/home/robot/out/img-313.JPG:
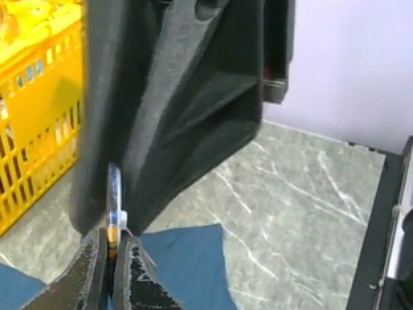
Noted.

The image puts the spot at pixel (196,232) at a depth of 0.637 meters.
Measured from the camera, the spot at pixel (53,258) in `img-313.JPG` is 0.594 meters away.
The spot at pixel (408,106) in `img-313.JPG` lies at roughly 0.780 meters from the camera.
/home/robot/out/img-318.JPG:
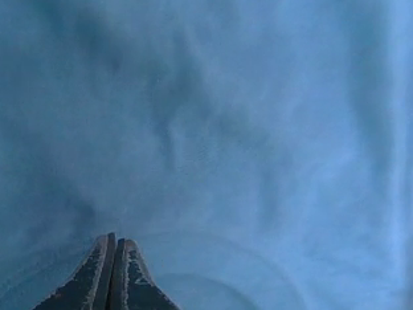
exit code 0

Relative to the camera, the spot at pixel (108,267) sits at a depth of 0.114 meters.
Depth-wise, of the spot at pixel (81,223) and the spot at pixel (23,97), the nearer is the spot at pixel (23,97).
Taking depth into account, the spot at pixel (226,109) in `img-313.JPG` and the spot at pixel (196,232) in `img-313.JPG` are 0.447 meters apart.
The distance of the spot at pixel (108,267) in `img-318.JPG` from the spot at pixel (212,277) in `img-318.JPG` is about 0.099 meters.
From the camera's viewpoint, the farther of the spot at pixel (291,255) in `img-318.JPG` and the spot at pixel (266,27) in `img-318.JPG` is the spot at pixel (291,255) in `img-318.JPG`.
